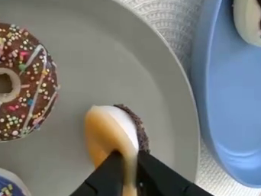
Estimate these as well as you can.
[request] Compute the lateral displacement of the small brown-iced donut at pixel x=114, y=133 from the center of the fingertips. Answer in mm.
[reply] 3 to the left
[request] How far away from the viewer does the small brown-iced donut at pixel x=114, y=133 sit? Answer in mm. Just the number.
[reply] 103
